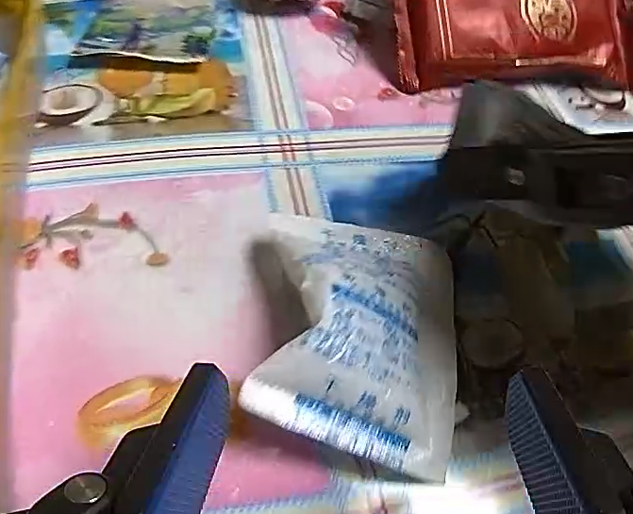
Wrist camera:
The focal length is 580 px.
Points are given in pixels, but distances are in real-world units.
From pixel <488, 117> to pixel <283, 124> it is 4 in.
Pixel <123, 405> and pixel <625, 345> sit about 7 in from each other.
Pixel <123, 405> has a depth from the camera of 6 in.
